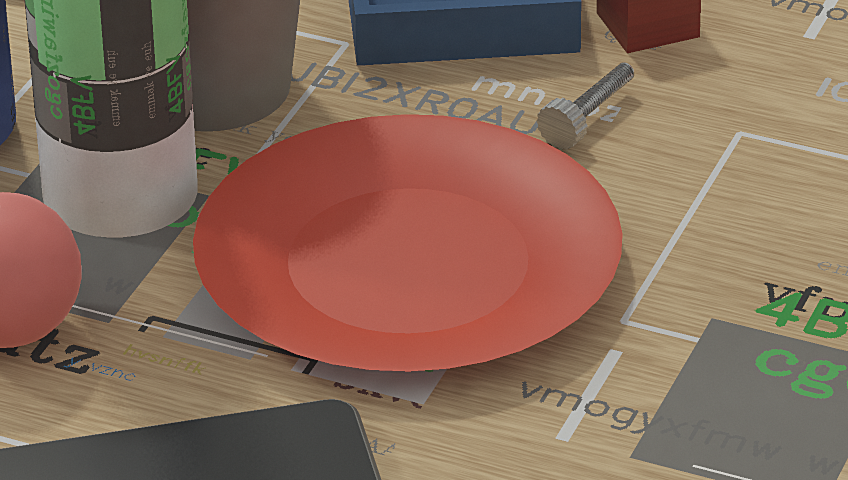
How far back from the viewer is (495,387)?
54.05 inches

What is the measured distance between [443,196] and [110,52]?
0.482 ft

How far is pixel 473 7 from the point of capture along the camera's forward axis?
152.8cm

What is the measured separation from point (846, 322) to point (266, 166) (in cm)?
23.2

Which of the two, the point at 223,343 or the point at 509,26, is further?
the point at 509,26

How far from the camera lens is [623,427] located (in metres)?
1.354

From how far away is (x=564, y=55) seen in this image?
60.79 inches

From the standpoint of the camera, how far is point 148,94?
141.5 cm

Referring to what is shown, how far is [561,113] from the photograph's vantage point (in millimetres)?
1480

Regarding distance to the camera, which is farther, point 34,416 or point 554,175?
point 554,175

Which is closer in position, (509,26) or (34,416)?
(34,416)

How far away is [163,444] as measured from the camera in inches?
52.63

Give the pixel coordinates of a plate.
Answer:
(407, 242)

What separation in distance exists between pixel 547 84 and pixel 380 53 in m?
0.069

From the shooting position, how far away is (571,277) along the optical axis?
1.406 meters

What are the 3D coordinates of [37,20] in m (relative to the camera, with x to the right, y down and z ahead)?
(-0.143, -0.081, 1.404)

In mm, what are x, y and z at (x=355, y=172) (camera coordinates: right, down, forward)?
(-26, -26, 1466)

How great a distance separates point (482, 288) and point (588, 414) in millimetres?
79
